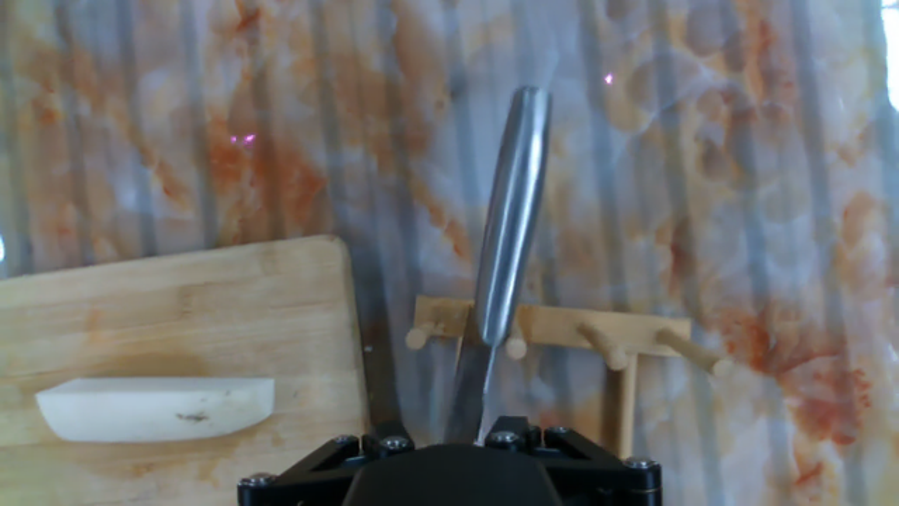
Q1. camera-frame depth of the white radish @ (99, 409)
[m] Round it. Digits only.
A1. 0.34

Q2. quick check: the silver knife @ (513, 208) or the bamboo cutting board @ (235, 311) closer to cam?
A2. silver knife

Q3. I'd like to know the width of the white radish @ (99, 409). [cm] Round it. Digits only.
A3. 3

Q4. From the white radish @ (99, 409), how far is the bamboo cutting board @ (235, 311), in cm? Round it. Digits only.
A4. 9

